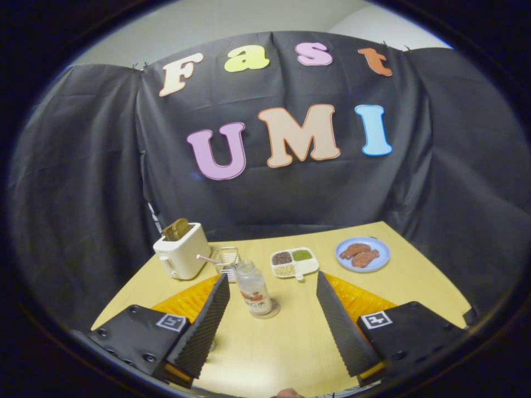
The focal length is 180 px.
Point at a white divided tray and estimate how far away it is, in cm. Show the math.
Pixel: (294, 262)
Endpoints: (272, 269), (317, 261)
Size in pixels = √((317 - 272)² + (269 - 261)²) = 46 px
True size ≈ 15.8 cm
Distance from the camera = focal length · true size / size in pixels = 180 · 15.8 / 46 = 61.8 cm
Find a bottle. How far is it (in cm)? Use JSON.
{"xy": [253, 286], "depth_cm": 33.9}
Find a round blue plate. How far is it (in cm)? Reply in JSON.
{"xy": [363, 254], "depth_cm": 57.2}
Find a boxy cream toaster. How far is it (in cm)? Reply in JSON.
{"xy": [181, 250], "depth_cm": 53.0}
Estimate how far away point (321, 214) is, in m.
0.904
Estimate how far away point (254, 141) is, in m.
0.796
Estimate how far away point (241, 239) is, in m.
1.002
